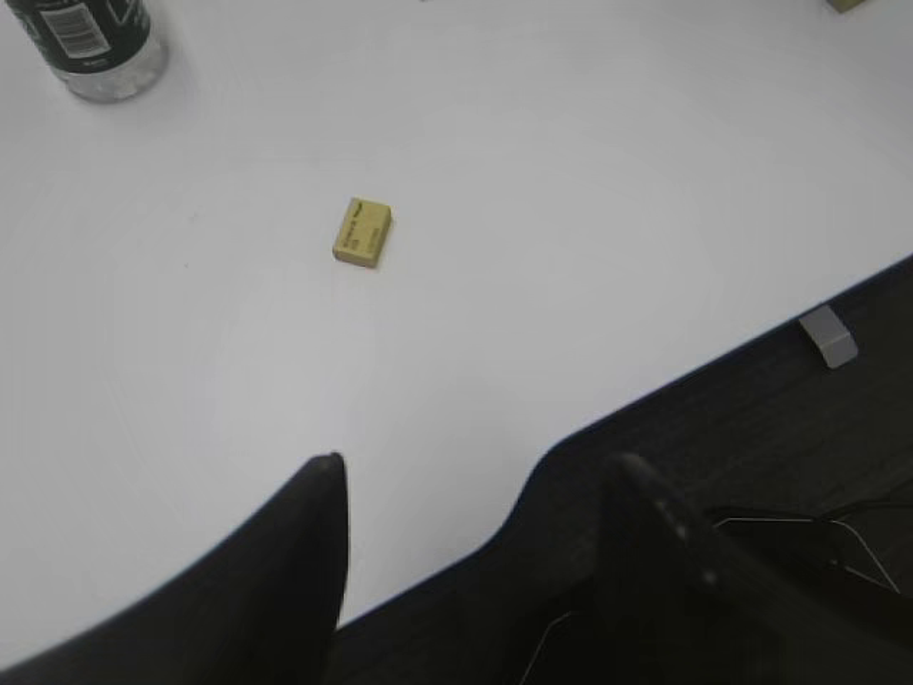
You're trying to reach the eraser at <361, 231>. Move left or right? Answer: left
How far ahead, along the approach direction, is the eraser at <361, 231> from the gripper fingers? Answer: 10 inches
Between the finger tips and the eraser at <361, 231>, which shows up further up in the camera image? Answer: the eraser at <361, 231>
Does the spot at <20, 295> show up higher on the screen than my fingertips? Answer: yes
